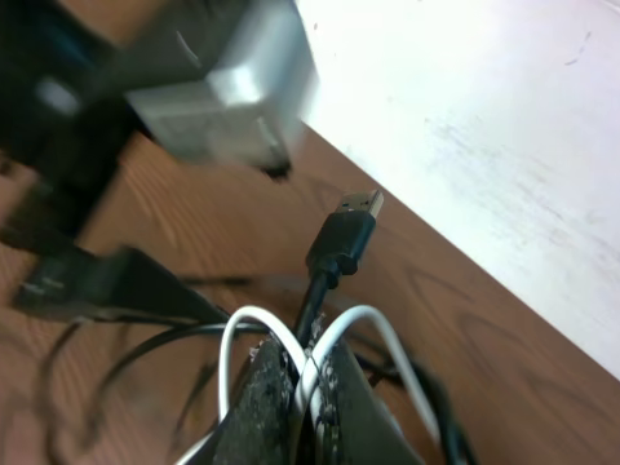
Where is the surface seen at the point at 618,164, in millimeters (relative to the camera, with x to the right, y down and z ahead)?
(334, -74, 460)

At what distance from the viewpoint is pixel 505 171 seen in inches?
21.68

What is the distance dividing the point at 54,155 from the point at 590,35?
50.3 centimetres

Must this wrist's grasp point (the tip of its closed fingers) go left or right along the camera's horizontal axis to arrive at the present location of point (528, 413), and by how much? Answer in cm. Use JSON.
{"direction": "right", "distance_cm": 25.9}

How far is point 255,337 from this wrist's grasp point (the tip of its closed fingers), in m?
0.39

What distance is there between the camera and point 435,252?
63.5cm

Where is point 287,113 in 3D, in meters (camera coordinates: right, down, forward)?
(-0.006, -0.032, 0.111)

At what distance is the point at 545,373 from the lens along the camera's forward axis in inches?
21.17

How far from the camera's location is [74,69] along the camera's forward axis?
140mm

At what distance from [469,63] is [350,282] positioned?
0.31 m

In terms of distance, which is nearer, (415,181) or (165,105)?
(165,105)

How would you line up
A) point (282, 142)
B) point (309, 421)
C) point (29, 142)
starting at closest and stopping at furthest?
1. point (309, 421)
2. point (282, 142)
3. point (29, 142)

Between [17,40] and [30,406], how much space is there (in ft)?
1.21

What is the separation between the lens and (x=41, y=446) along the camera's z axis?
0.36 metres

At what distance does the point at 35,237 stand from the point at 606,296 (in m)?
0.61

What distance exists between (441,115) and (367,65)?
13.9 cm

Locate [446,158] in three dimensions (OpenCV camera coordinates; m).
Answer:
(0.194, -0.106, 0.602)

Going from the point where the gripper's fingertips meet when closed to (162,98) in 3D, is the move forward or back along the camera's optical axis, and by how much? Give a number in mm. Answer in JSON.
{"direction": "forward", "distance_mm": 18}

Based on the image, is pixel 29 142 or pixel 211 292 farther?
pixel 211 292

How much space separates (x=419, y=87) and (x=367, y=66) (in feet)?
0.30

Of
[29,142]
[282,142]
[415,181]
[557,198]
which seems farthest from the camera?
[415,181]

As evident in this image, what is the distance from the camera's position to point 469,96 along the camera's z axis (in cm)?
54.1

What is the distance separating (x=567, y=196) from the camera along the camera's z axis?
0.51m

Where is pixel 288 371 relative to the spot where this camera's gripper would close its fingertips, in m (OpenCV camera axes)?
(-0.001, -0.008, -0.014)

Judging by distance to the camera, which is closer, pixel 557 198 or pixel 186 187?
pixel 557 198

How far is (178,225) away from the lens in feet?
1.81

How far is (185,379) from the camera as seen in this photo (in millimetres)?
425
